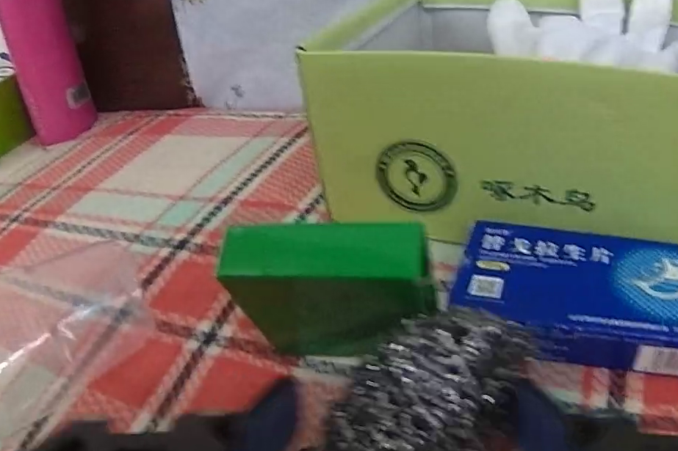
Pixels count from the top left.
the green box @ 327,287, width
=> 6.3 cm.
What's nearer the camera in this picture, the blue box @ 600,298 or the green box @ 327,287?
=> The green box.
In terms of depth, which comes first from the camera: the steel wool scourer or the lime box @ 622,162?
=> The steel wool scourer.
